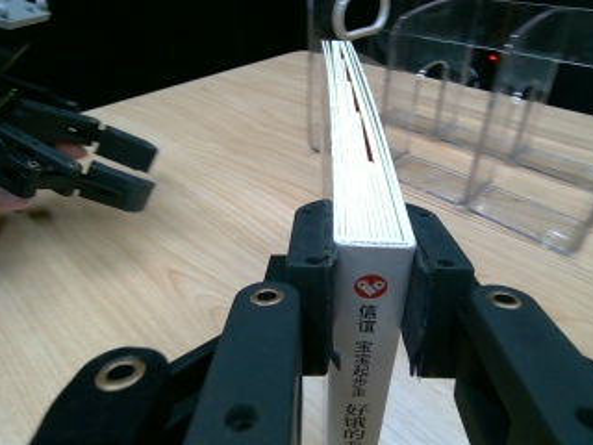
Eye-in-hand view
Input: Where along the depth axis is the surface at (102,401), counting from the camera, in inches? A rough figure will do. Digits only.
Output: 2
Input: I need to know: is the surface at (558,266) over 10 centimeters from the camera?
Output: yes
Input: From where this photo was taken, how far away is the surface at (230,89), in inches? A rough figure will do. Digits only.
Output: 21
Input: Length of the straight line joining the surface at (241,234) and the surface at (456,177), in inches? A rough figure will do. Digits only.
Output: 7
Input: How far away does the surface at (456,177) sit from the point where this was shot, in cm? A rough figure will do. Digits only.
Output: 34
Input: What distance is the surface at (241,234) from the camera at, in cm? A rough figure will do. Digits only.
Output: 29
